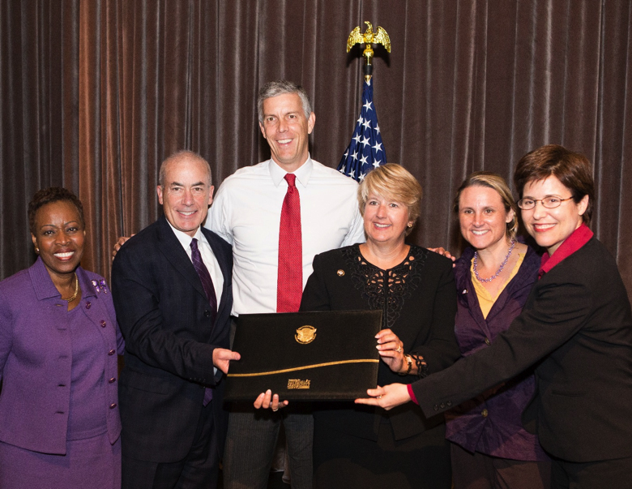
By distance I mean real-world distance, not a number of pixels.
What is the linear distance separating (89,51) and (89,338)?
10.4 ft

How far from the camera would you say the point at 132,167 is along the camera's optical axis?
450 centimetres

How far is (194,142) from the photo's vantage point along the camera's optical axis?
4.36 m

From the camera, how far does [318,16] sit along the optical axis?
4.12m

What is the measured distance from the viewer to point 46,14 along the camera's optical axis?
4781 mm

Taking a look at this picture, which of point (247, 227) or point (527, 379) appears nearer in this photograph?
point (527, 379)

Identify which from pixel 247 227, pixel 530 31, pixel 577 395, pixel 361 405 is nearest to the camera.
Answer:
pixel 577 395

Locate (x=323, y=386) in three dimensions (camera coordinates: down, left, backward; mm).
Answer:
(495, -27, -1931)

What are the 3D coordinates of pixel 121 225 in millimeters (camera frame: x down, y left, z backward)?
(-155, 1624, -4609)

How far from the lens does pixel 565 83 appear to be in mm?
3816

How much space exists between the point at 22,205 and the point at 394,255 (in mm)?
3914

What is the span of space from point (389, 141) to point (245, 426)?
2390 millimetres

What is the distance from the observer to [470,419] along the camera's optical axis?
7.50ft

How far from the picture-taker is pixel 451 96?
396 cm

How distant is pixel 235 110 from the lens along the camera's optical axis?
4.28 m

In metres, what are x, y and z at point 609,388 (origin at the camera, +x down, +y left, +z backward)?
(0.48, -0.98, -1.84)

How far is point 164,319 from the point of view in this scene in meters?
2.37

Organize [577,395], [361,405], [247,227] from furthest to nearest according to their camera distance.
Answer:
[247,227], [361,405], [577,395]

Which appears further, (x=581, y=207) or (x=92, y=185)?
(x=92, y=185)

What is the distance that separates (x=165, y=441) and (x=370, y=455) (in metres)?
0.87

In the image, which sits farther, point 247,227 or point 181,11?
point 181,11

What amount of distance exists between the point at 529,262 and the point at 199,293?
55.9 inches

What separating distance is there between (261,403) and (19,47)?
4.38m
